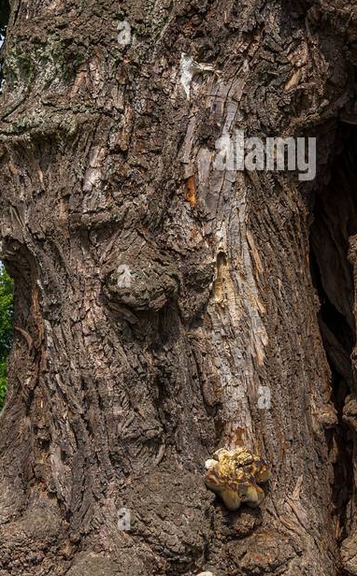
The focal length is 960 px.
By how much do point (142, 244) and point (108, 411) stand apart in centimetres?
101

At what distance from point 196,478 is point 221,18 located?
279 centimetres

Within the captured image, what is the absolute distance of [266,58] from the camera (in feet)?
19.2

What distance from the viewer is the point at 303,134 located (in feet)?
20.1

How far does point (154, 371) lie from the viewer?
19.4ft

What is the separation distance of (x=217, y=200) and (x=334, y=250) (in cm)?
143

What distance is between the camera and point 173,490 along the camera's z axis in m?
5.74

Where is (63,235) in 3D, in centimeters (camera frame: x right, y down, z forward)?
(-70, -33, 591)

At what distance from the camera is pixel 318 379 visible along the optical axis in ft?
20.4

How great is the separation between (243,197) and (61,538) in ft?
7.46

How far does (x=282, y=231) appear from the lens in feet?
19.9

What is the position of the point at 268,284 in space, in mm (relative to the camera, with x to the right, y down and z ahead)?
(561, -22, 5978)

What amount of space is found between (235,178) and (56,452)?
1993 mm

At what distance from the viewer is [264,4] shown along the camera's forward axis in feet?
19.0

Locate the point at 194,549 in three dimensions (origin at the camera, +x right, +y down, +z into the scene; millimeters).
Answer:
(100, 1464, 5599)

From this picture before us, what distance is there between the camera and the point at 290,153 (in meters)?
6.06

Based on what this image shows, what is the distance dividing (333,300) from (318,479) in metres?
1.42

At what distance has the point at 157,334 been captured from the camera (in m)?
5.93
